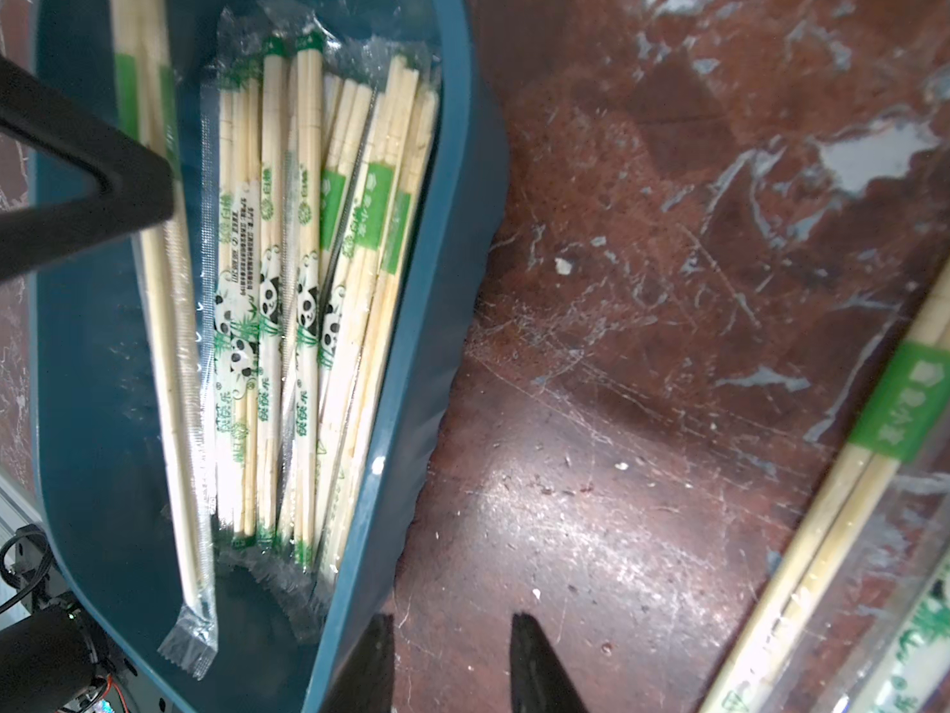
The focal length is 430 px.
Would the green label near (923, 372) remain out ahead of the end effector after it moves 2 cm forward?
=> yes
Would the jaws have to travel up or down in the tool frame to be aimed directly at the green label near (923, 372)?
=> up
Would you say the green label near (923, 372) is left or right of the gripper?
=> right
